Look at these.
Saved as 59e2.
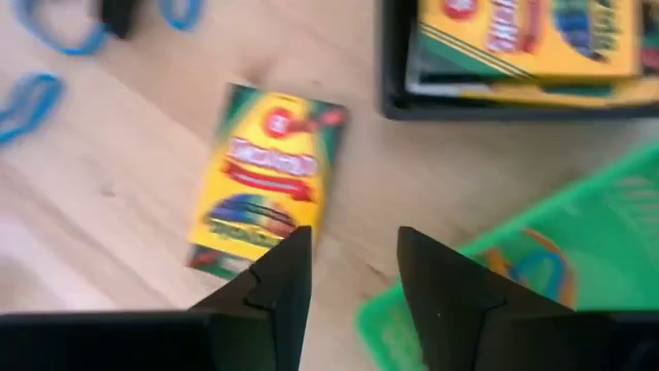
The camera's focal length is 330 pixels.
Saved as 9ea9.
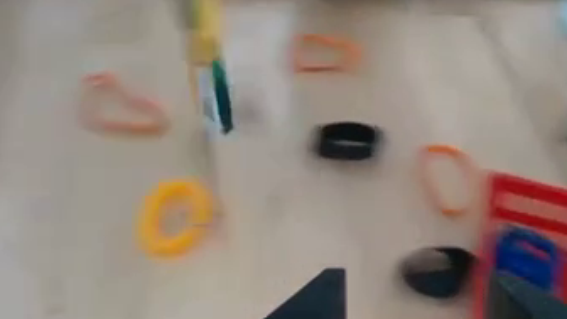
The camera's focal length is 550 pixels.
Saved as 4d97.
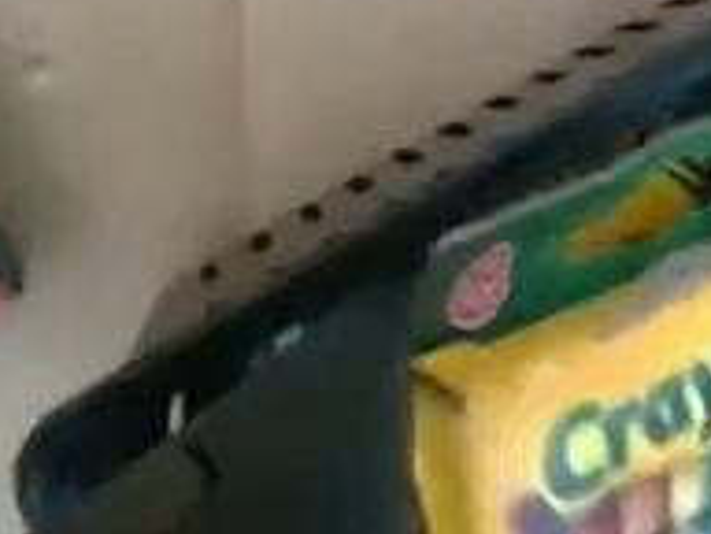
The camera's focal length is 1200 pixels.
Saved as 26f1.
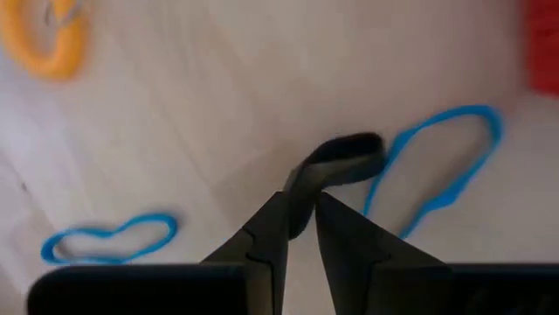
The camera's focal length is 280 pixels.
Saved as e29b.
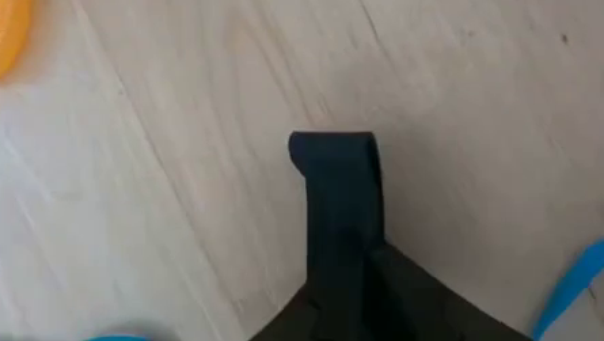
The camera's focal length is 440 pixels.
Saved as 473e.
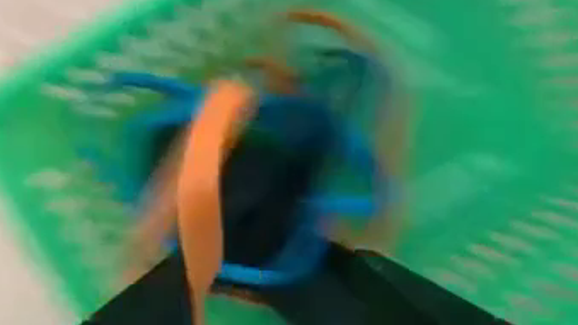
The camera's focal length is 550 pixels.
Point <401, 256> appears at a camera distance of 17.8 cm.
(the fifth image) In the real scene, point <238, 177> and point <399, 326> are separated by 5.0 cm, point to point.
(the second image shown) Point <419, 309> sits 34.8 cm from the camera.
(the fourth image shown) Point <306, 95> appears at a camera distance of 12.6 cm.
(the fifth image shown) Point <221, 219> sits 10.6 cm from the camera.
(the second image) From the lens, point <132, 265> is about 36.0 cm away.
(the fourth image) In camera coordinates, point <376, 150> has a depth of 11.8 cm.
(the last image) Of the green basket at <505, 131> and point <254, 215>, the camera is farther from the green basket at <505, 131>.
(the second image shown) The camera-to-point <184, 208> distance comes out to 39.1 cm.
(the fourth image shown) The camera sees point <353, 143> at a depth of 12.0 cm.
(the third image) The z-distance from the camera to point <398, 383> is 9.2 cm.
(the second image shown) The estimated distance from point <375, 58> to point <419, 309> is 25.7 cm.
